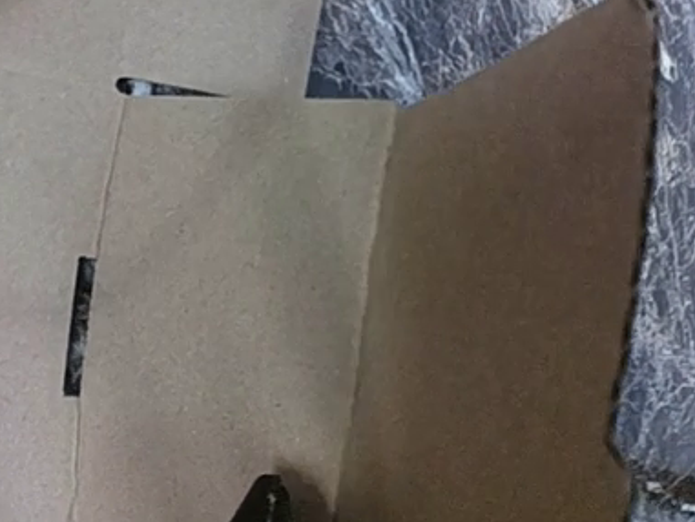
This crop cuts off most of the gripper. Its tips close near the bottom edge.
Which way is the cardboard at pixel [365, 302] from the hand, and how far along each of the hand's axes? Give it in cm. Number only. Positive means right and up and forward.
[0.2, 3.1, 1.4]
